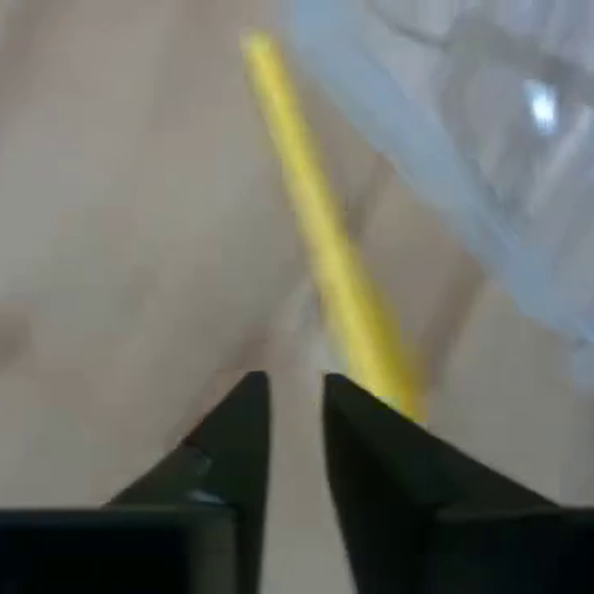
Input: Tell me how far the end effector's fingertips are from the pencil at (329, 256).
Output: About 7.5 centimeters.
